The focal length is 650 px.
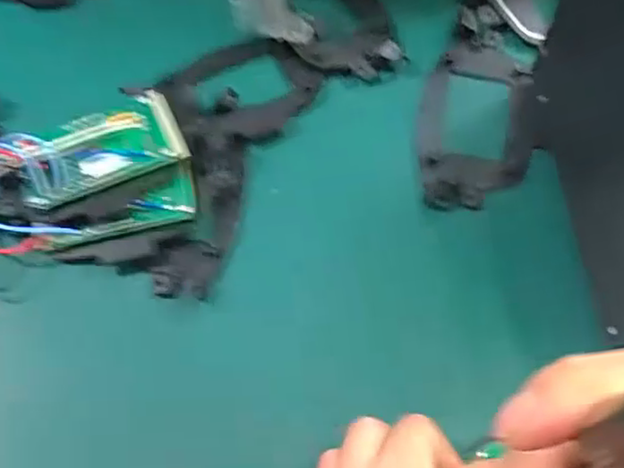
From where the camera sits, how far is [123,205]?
33.6 cm

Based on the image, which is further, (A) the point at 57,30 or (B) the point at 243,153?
(A) the point at 57,30

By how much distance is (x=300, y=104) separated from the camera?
1.258 ft

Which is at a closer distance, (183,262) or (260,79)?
(183,262)

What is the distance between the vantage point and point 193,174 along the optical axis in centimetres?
34.5

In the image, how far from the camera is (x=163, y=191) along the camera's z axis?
13.44 inches

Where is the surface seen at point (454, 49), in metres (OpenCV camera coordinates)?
(0.085, -0.107, 0.406)

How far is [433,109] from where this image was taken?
390 mm

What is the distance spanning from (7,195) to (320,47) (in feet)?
0.630

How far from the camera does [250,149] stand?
0.366 meters

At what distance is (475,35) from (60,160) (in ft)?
0.813

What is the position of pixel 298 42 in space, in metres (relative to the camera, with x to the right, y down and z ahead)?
(-0.008, -0.108, 0.395)

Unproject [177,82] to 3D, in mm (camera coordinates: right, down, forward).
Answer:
(-73, -80, 369)

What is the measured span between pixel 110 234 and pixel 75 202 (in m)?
0.024

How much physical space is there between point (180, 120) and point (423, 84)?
0.472 feet

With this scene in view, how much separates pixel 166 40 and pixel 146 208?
0.448 ft

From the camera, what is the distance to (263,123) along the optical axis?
37.3 cm

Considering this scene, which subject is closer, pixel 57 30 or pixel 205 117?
pixel 205 117

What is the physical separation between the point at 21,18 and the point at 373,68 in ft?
0.705

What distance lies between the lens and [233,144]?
14.26 inches

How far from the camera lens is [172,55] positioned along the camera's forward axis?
421 mm
